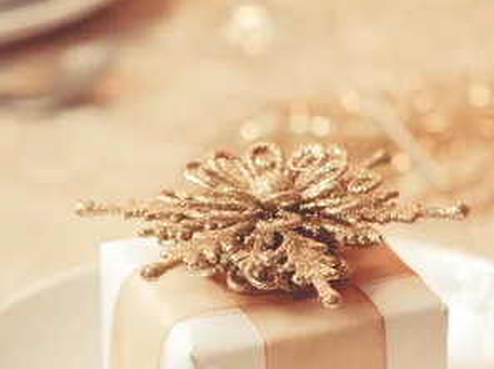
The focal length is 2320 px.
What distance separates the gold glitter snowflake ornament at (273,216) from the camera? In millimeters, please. about 759 mm
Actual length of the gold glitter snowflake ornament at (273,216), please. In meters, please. about 0.126 m
